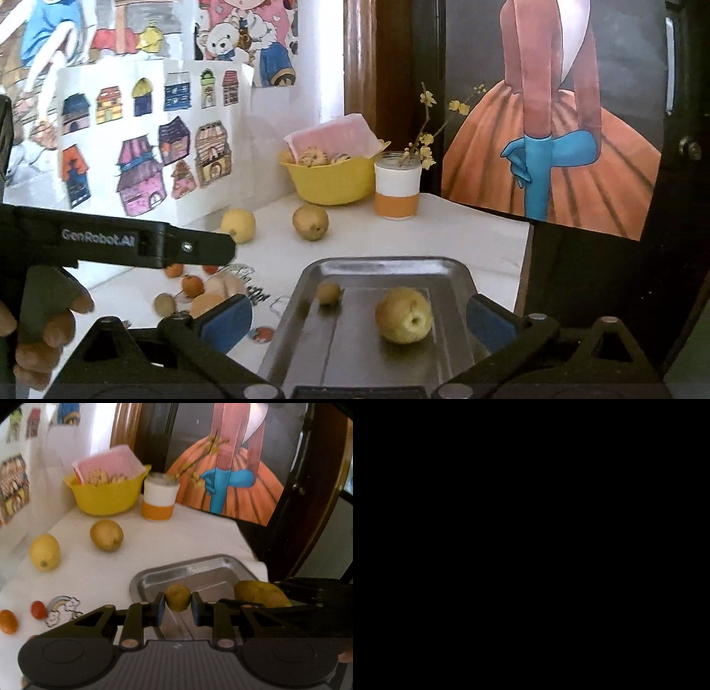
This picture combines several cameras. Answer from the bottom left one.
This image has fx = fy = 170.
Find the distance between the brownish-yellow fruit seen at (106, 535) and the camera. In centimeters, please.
24.2 centimeters
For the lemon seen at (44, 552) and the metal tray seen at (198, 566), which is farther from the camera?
the metal tray
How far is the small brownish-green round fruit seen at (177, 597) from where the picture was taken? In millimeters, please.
141 millimeters
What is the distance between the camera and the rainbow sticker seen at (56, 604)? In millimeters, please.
166 millimeters
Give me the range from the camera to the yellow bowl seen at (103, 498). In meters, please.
0.298 meters
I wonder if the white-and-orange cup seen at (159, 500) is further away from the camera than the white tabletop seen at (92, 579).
yes
